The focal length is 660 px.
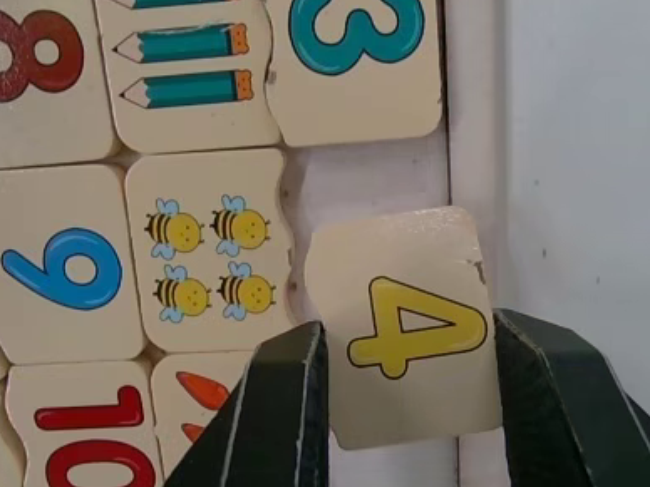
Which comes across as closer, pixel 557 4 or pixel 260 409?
pixel 260 409

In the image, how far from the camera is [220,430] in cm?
7.1

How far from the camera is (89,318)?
117 millimetres

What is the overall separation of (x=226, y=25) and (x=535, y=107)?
0.170 feet

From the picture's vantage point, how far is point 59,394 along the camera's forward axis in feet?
0.396

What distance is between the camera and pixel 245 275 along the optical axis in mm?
114

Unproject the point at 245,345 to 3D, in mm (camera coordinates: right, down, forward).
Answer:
(-15, 19, 117)

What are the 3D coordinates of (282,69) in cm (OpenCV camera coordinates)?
(-0.7, -2.8, 10.7)

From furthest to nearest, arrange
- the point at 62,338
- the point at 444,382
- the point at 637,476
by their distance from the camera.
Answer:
the point at 62,338 > the point at 444,382 > the point at 637,476

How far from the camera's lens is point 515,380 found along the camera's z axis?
86 millimetres

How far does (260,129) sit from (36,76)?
3.8 centimetres

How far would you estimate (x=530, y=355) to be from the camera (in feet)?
0.264

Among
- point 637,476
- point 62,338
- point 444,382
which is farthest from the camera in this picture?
point 62,338

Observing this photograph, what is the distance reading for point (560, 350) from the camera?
78 mm

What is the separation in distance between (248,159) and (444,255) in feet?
0.121

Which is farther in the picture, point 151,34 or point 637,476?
point 151,34

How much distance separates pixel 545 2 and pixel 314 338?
6.5cm

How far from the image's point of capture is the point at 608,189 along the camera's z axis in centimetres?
11.0

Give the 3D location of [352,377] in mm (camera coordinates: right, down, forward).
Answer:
(4, 20, 94)

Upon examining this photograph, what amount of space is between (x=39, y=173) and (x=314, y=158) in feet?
0.155

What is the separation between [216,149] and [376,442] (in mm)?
55

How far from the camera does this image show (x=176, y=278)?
0.377 feet

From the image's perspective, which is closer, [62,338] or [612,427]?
[612,427]
